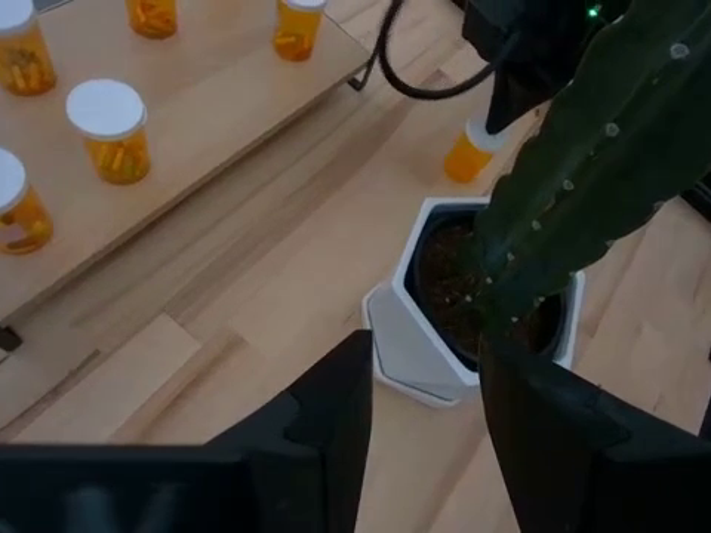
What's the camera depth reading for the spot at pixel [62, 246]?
347 mm
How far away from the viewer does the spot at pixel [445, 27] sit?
613 mm
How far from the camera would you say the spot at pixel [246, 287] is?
414 mm
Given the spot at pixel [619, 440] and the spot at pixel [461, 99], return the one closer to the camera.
The spot at pixel [619, 440]
